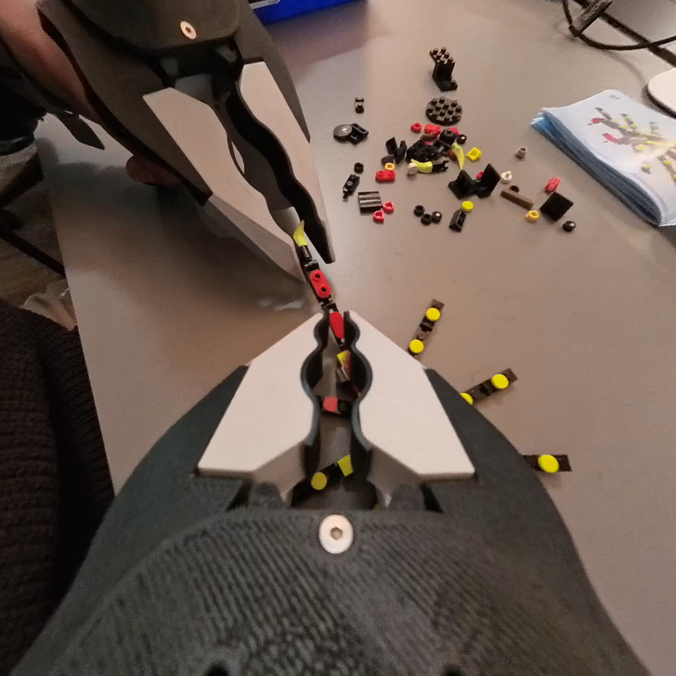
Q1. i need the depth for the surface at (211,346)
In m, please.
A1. 0.173 meters

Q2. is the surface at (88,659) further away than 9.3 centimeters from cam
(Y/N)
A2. N

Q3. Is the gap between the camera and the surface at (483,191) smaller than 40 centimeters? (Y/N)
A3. Y

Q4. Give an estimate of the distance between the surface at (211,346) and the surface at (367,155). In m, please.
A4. 0.197 meters

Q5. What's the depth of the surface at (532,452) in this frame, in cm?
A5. 15.5 centimeters

